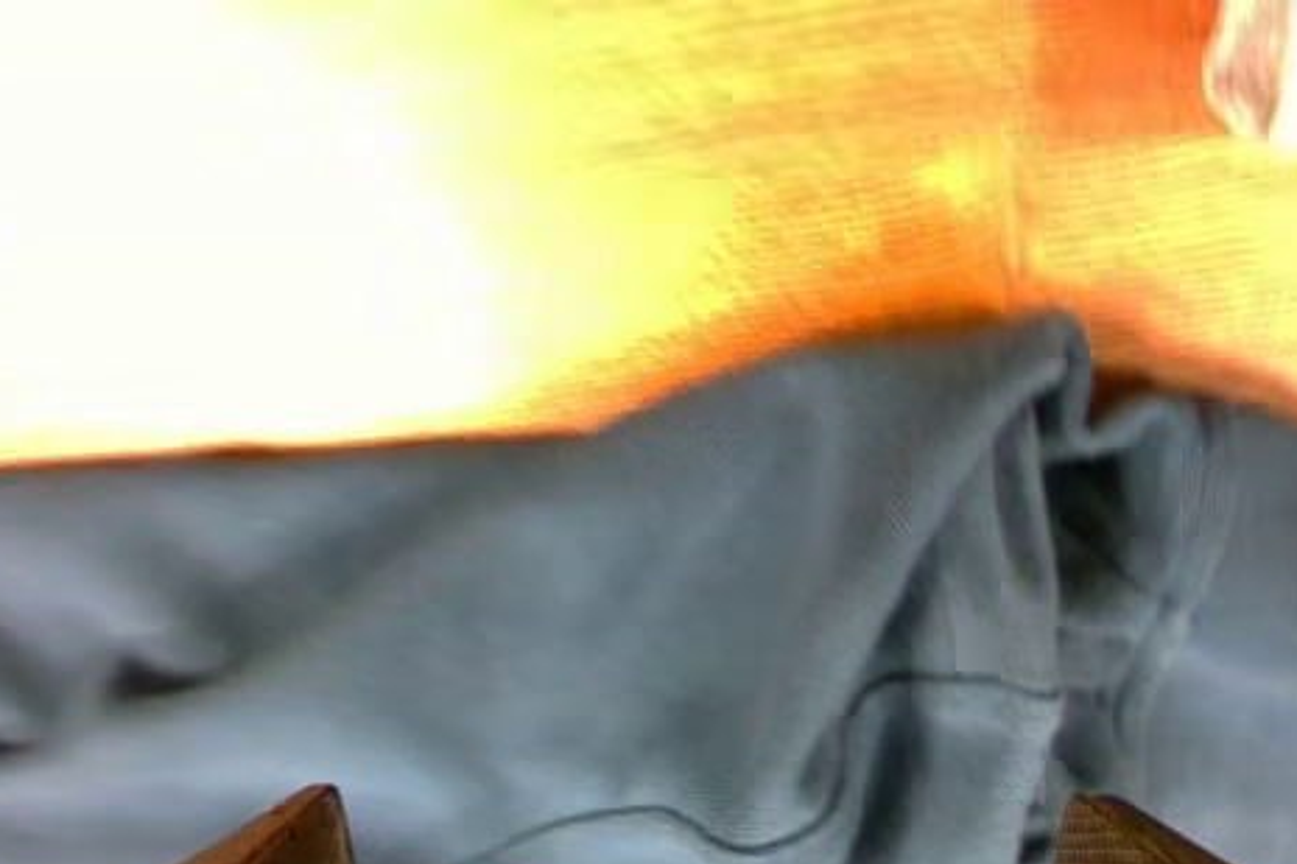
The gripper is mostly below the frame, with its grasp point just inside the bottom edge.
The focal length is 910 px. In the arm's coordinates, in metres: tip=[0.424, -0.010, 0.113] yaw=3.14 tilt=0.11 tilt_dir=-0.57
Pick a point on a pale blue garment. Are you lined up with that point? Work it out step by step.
Pale blue garment: at (705, 666)
Where the gripper would land: (771, 495)
Offset right in the image ≈ -0.014 m
Offset up in the image ≈ -0.042 m
Image right, in the arm's axes = (cos(yaw), sin(yaw)) = (cos(3.14), sin(3.14)) = (-1.000, 0.002)
Image up, in the arm's axes = (-sin(yaw), cos(yaw)) = (-0.002, -1.000)
Move = offset right * image right + offset up * image up = -0.014 * (-1.000, 0.002) + (-0.042) * (-0.002, -1.000) = (0.014, 0.042) m
Goal = tip + move = (0.424, -0.010) + (0.014, 0.042) = (0.438, 0.032) m
Distance to move = sqrt(0.014^2 + 0.042^2) = 0.044 m
Lined up (within 0.02 m)? 0.044 >= 0.02, so no
